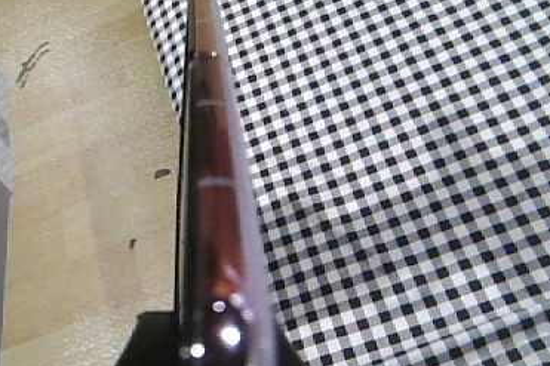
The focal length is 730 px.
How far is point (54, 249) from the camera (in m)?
1.407
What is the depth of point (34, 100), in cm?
161.9
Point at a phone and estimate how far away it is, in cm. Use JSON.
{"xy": [208, 147], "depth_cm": 10.7}
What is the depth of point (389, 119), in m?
0.745
